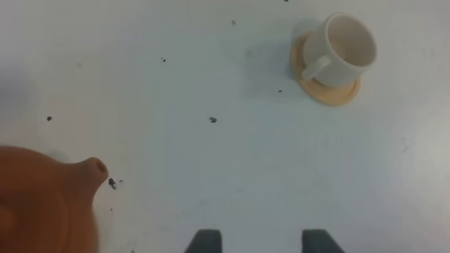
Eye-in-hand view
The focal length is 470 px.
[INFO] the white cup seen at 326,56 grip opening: 63 mm
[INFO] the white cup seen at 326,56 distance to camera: 374 mm
